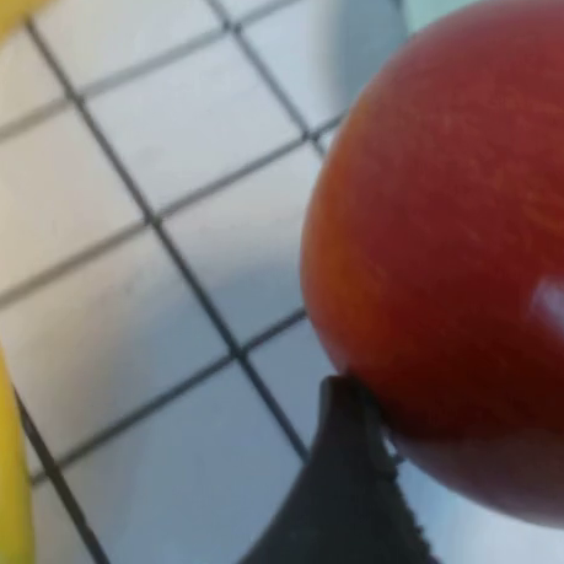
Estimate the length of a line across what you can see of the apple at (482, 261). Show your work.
Actual size ≈ 5.7 cm
Edges: (482, 4), (482, 435)
Size in pixels = 435 - 4 = 431 px
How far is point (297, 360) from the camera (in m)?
0.166
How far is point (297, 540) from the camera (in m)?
0.074
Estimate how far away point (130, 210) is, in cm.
18.0
